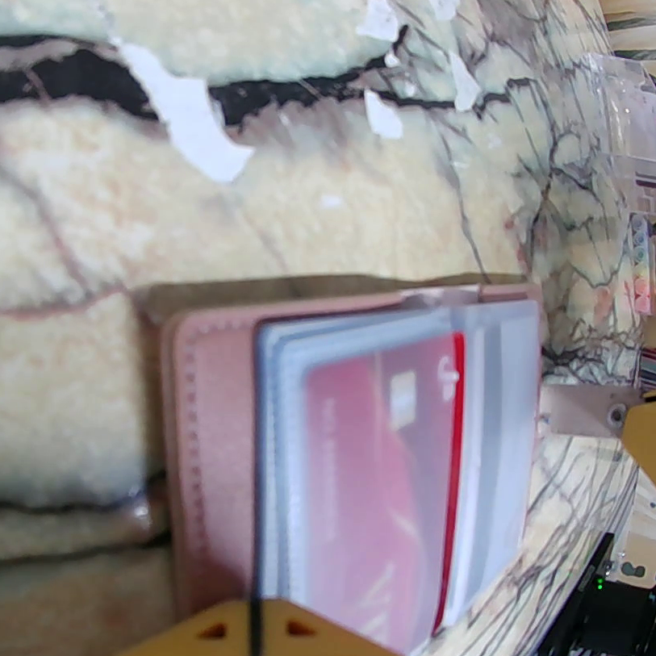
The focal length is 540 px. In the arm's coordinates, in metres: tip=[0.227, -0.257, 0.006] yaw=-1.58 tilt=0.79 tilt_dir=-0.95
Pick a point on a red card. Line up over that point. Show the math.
Red card: at (382, 474)
Going straight down, the gripper lands at: (218, 599)
Error right in the picture ~ 0.033 m
Error up in the picture ~ 0.021 m
Picture right, in the arm's axes = (cos(yaw), sin(yaw)) = (cos(-1.58), sin(-1.58)) = (-0.009, -1.000)
Picture up, in the arm's axes = (-sin(yaw), cos(yaw)) = (1.000, -0.009)
Move = error right * picture right + error up * picture up = 0.033 * (-0.009, -1.000) + 0.021 * (1.000, -0.009) = (0.021, -0.033) m
New position = tip + move = (0.227, -0.257) + (0.021, -0.033) = (0.248, -0.290) m
Distance to move = sqrt(0.021**2 + (-0.033)**2) = 0.039 m
Lined up already (within 0.02 m)? 0.039 >= 0.02, so no
